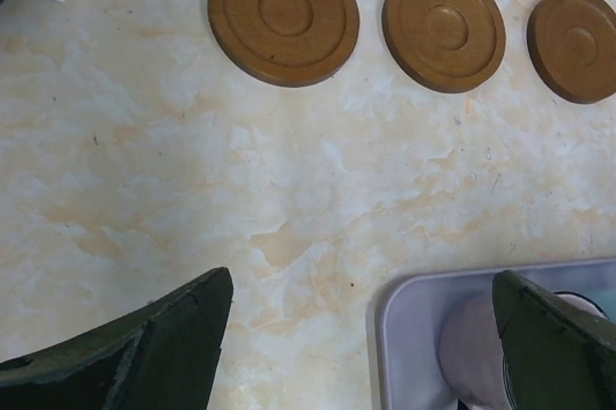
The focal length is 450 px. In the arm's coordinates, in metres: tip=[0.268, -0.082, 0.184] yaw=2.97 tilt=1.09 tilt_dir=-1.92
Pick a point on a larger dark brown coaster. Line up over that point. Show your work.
Larger dark brown coaster: at (282, 9)
Where the gripper would land: (288, 297)
Error right in the image ≈ -0.012 m
Error up in the image ≈ 0.206 m
Image right, in the arm's axes = (cos(yaw), sin(yaw)) = (cos(2.97), sin(2.97)) = (-0.985, 0.171)
Image up, in the arm's axes = (-sin(yaw), cos(yaw)) = (-0.171, -0.985)
Move = error right * image right + error up * image up = -0.012 * (-0.985, 0.171) + 0.206 * (-0.171, -0.985) = (-0.023, -0.205) m
Goal = tip + move = (0.268, -0.082) + (-0.023, -0.205) = (0.245, -0.287) m
Length of the move = sqrt((-0.023)^2 + (-0.205)^2) = 0.206 m
Lined up to begin with (within 0.02 m)? 0.206 >= 0.02, so no
